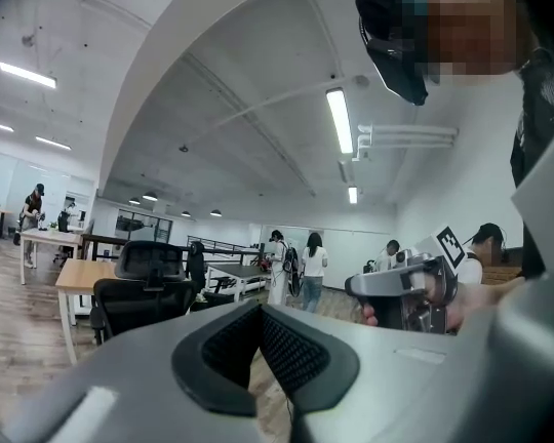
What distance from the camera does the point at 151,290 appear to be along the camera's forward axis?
1.630 ft

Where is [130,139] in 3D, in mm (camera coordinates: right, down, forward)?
(-3909, -2326, 2861)

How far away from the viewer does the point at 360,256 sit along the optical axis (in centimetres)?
496.2

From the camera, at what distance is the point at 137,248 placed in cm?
52.4

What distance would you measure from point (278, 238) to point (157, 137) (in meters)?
3.92

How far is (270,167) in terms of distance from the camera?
434.1cm

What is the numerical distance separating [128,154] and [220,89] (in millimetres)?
4269

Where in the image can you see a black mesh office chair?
(142, 290)

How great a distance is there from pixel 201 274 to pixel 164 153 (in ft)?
13.41

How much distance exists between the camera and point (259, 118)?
98.63 inches

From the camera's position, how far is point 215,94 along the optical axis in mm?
1875

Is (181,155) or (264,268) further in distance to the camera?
(181,155)

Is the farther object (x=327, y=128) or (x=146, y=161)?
(x=146, y=161)

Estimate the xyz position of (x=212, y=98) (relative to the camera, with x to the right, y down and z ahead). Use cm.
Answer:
(-102.3, -210.6, 209.3)

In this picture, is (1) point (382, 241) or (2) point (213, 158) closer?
(2) point (213, 158)

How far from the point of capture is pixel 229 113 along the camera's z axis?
2.45m

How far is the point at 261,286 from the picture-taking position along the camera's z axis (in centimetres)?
400.8

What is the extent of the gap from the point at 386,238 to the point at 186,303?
5.76 metres
